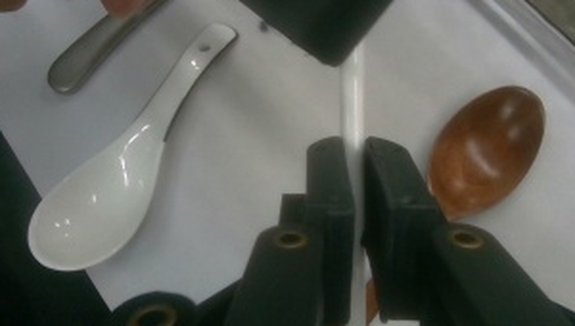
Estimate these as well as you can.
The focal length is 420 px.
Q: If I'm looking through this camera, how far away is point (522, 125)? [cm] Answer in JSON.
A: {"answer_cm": 18}
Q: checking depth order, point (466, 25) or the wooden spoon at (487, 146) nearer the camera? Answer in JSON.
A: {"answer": "wooden spoon at (487, 146)"}
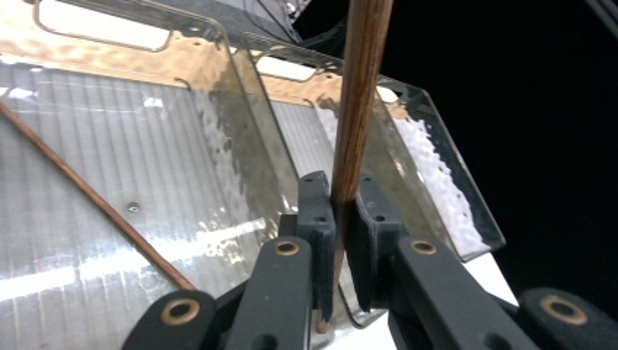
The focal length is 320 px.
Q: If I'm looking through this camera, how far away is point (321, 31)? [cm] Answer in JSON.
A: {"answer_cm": 155}
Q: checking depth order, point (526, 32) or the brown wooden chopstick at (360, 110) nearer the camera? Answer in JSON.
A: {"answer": "brown wooden chopstick at (360, 110)"}
